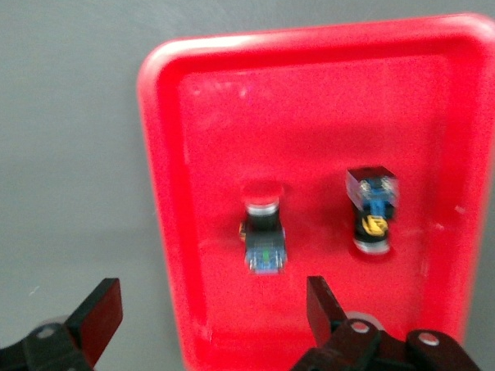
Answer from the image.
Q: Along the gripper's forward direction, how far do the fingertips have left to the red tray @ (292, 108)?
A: 12 cm
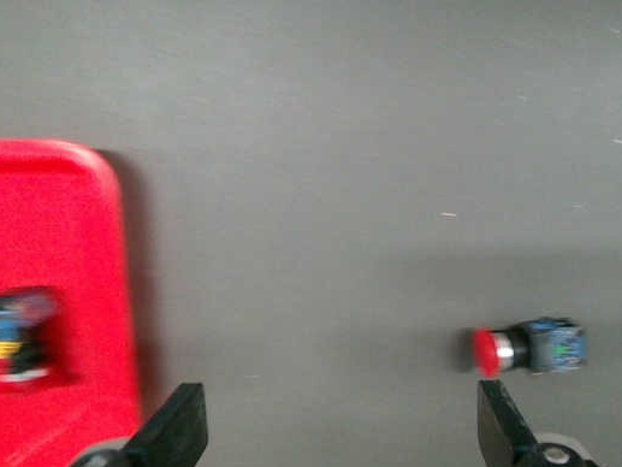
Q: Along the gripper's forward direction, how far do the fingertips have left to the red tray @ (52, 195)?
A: 20 cm
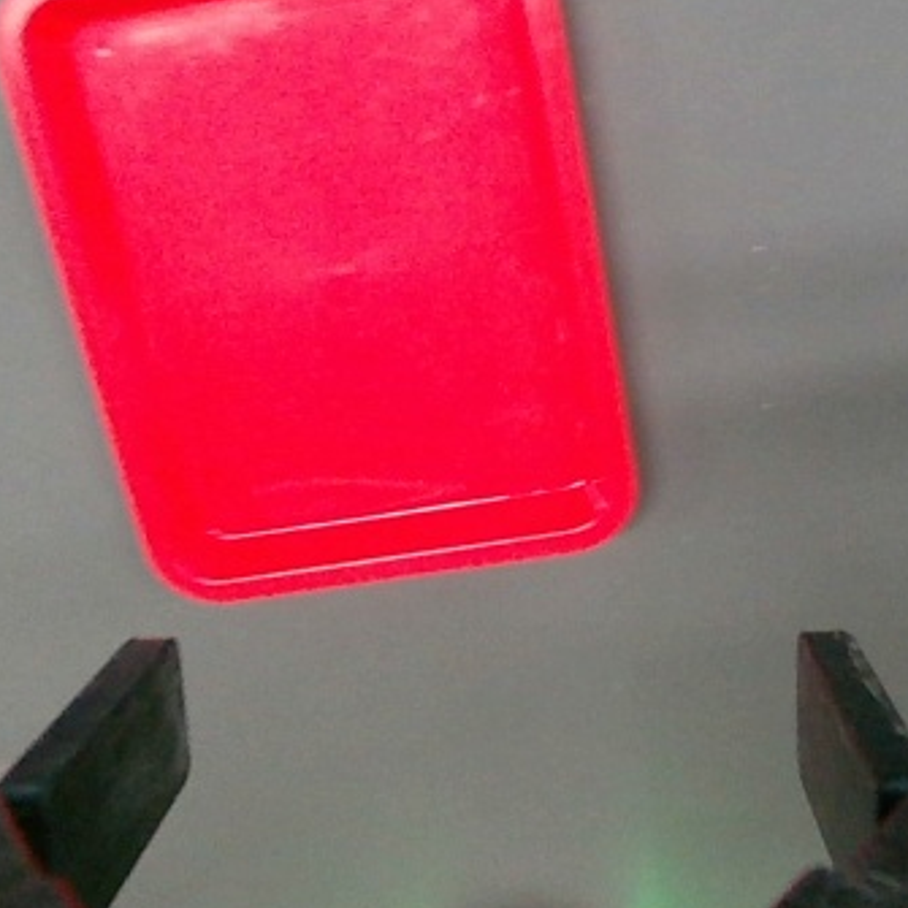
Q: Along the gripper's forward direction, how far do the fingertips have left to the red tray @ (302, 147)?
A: 38 cm
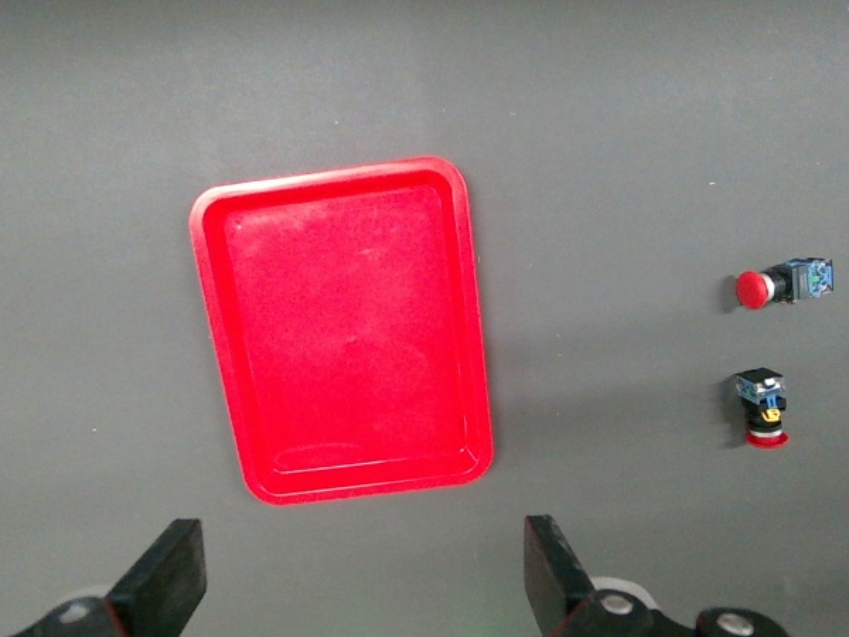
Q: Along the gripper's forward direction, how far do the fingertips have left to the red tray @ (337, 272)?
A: 40 cm
